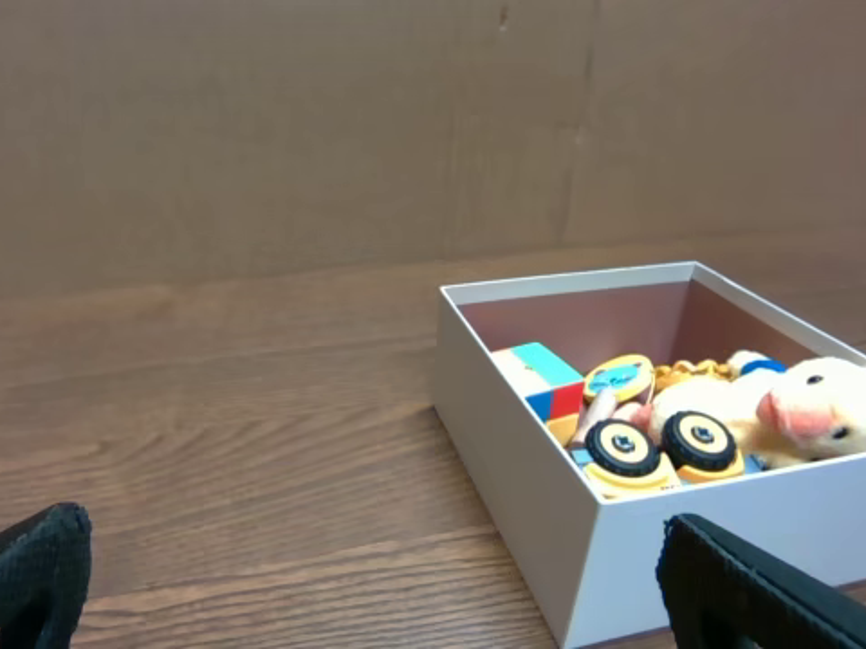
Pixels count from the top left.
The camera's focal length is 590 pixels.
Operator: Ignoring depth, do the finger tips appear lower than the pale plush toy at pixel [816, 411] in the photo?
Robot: yes
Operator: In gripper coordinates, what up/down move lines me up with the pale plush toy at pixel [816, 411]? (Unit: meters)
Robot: 0.082 down
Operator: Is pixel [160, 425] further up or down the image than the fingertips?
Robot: up
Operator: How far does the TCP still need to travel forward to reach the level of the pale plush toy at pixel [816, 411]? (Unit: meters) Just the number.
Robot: 0.155
